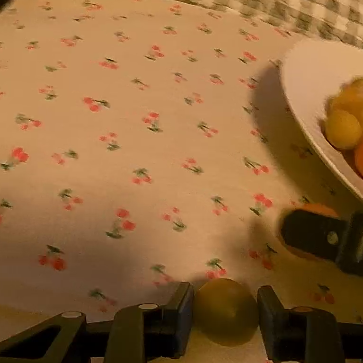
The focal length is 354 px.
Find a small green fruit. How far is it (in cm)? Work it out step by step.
Location: (226, 310)
Endpoints: (225, 346), (227, 278)
Span in pixels = sqrt((227 - 225)^2 + (346 - 278)^2) = 68 px
True span: about 3.0 cm
Distance from the camera = focal length * true span / span in pixels = 354 * 3.0 / 68 = 15.6 cm
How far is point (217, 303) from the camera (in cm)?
14.3
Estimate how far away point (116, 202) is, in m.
0.183
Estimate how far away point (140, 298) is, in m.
0.162
